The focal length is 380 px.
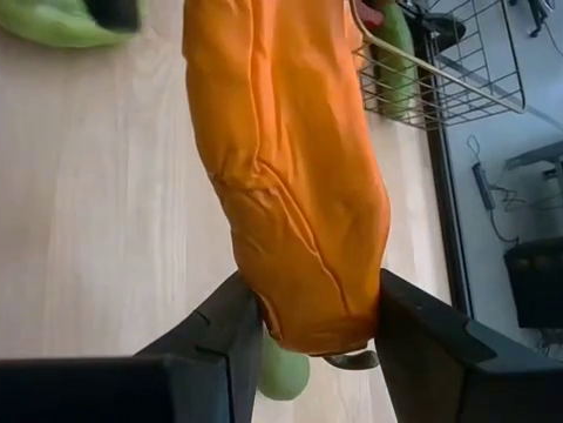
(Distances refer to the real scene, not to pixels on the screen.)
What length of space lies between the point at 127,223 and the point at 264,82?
0.243 m

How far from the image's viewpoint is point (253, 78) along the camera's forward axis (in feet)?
0.208

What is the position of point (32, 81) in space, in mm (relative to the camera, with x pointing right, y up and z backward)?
(-172, 89, -263)

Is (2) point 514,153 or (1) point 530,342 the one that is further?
(2) point 514,153

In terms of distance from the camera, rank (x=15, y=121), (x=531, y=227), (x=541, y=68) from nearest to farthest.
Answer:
(x=15, y=121) < (x=531, y=227) < (x=541, y=68)

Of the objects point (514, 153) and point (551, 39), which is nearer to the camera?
point (514, 153)

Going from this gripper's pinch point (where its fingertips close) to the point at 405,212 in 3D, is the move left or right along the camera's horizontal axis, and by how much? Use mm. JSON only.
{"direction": "right", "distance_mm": 140}

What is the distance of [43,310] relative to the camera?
0.782ft

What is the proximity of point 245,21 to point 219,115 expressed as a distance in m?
0.016

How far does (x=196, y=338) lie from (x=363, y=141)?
0.149 feet

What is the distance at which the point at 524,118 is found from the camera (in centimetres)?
289.5

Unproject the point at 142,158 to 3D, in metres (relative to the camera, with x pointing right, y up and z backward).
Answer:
(-0.107, 0.041, -0.296)

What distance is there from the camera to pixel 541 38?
11.267 ft

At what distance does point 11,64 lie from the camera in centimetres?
25.8

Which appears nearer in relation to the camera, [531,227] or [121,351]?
[121,351]

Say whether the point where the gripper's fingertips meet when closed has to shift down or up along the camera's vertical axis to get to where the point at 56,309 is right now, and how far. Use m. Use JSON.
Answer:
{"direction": "down", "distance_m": 0.043}

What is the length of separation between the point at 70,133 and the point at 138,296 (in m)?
0.125

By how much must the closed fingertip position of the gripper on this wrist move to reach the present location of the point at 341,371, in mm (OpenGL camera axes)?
(45, -133, -250)

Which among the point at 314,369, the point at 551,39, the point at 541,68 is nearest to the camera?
the point at 314,369

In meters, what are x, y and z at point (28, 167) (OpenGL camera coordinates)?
(-0.166, 0.029, -0.251)

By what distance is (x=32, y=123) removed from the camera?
257mm

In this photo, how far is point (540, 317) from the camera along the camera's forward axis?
215.2cm

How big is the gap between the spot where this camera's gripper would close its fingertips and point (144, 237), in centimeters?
20.8

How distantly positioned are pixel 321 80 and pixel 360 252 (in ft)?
0.114

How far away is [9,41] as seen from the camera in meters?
0.261

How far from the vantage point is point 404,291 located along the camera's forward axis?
8.7cm

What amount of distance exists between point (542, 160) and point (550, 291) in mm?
926
